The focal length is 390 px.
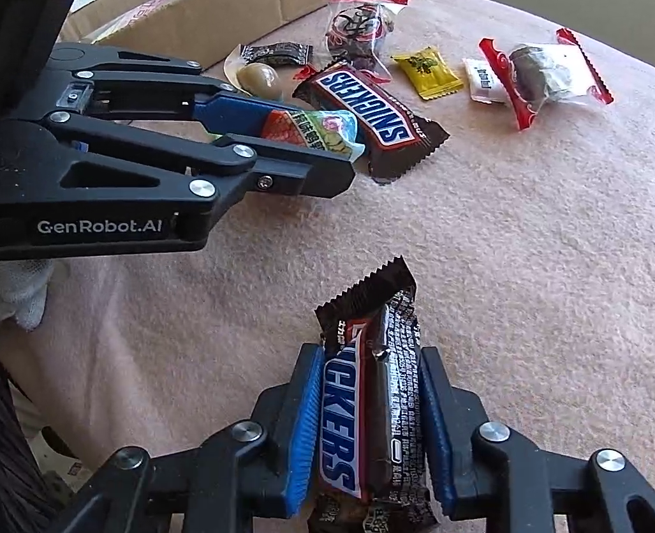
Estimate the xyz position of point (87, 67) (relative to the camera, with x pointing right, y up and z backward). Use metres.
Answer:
(-0.099, 0.078, -0.123)

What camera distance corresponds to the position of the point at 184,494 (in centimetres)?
6.7

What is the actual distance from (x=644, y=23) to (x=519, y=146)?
1.934 ft

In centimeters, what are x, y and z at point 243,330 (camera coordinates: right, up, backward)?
(-3.1, -2.3, -14.0)

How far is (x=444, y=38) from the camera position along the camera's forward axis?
0.23m

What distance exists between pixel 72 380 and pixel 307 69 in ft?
0.66

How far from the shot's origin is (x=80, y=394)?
0.436 ft

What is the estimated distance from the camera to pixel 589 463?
0.06m

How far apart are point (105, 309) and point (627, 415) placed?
0.21 metres

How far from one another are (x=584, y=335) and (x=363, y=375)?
86 millimetres

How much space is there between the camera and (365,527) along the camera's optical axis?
85mm

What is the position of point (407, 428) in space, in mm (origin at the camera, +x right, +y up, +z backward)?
(19, -41, -91)

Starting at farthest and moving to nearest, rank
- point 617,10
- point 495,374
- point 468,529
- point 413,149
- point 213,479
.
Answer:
1. point 617,10
2. point 413,149
3. point 495,374
4. point 468,529
5. point 213,479

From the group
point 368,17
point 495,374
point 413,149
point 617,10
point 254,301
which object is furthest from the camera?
point 617,10

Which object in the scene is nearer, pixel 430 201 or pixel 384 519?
pixel 384 519

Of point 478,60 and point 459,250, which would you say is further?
point 478,60

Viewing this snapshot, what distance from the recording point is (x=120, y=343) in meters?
0.14

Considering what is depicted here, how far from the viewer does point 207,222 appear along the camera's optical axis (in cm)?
9.8

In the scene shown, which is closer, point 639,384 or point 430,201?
point 639,384

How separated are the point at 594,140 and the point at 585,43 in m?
0.13

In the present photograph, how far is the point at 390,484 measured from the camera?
0.274 feet

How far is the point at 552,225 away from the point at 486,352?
6.7cm

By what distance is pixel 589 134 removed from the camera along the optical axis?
6.81 inches
